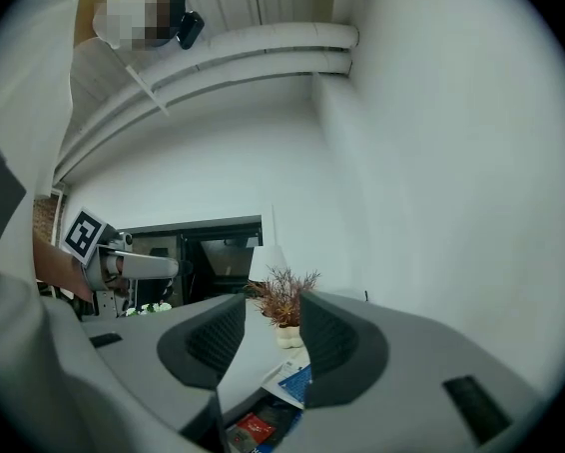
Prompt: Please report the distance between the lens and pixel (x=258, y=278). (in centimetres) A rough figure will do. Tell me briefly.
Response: Pixel (x=258, y=278) has a depth from the camera of 70 cm.

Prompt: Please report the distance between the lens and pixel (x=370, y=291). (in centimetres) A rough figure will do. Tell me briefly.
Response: Pixel (x=370, y=291) has a depth from the camera of 73 cm.

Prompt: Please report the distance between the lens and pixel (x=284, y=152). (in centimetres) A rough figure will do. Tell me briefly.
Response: Pixel (x=284, y=152) has a depth from the camera of 118 cm.

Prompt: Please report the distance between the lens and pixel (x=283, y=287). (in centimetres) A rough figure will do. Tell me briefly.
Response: Pixel (x=283, y=287) has a depth from the camera of 47 cm.

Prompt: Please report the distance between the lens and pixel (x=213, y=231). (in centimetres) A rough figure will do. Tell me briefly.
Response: Pixel (x=213, y=231) has a depth from the camera of 139 cm.

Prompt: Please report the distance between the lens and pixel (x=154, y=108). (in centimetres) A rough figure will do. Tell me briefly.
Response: Pixel (x=154, y=108) has a depth from the camera of 97 cm.

